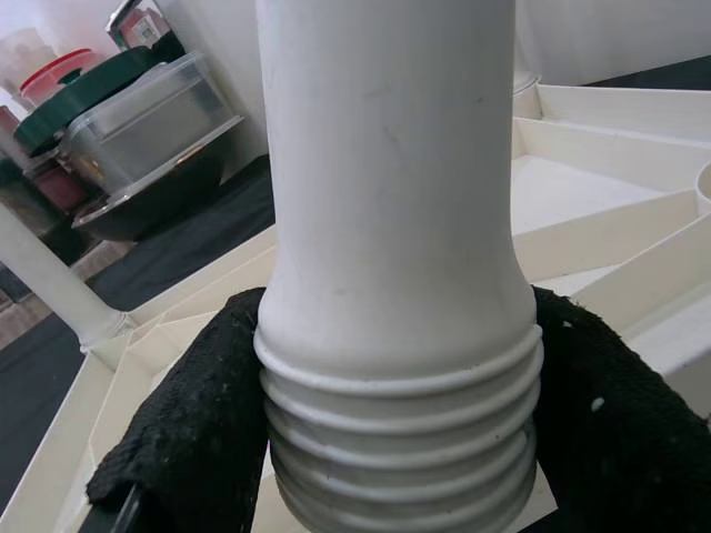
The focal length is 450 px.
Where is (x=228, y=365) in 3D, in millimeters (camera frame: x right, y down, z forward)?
(-19, 15, 67)

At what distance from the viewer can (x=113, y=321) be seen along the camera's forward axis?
399mm

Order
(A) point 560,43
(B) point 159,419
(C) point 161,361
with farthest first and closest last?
(A) point 560,43 → (C) point 161,361 → (B) point 159,419

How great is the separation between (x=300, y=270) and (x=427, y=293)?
19mm

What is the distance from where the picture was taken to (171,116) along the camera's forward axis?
791mm

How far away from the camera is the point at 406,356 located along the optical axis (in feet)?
0.196

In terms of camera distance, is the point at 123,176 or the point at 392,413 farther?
the point at 123,176

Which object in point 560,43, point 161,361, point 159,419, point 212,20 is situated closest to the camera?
point 159,419

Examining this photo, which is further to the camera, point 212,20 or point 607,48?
point 212,20

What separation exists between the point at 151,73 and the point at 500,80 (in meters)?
0.839

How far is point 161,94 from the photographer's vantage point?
759 millimetres

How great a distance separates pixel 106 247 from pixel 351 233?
965mm

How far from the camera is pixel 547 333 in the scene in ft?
0.240

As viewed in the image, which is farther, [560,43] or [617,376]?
[560,43]

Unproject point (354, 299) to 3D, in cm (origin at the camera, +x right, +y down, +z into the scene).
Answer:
(-0.1, 0.4, 6.2)

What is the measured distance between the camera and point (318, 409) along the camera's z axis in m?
0.064

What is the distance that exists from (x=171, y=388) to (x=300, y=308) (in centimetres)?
2.1

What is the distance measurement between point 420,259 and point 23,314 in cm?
114.8

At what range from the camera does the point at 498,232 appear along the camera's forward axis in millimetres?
65

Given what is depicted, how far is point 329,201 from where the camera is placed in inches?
2.42

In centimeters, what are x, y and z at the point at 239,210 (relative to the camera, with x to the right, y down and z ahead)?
(-16.9, -8.0, 64.0)

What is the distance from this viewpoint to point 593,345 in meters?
0.067
